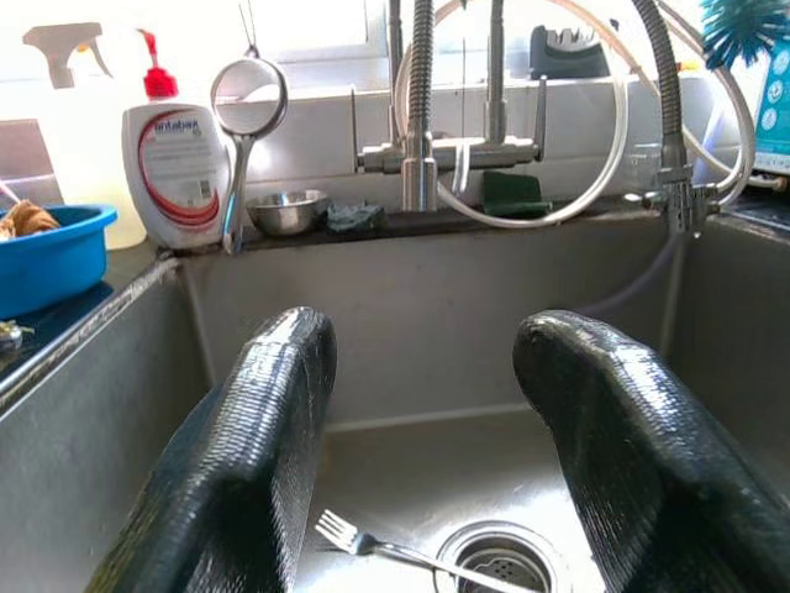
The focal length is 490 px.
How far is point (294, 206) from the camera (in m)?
0.47
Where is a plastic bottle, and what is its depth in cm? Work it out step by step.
Location: (177, 163)
Edges: (161, 68), (190, 247)
Apparent size = √((190 − 161)² + (247 − 68)²) = 181 px
Physical size ≈ 16.3 cm
Depth = focal length × physical size / apparent size = 490 × 16.3 / 181 = 44.1 cm
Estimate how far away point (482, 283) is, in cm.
52.7
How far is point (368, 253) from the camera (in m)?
0.50
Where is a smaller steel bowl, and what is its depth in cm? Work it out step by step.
Location: (286, 213)
Edges: (251, 218), (324, 209)
Apparent size = √((324 − 251)² + (218 − 209)²) = 74 px
Physical size ≈ 7.2 cm
Depth = focal length × physical size / apparent size = 490 × 7.2 / 74 = 47.7 cm
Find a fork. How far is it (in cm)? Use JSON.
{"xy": [354, 542], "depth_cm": 42.8}
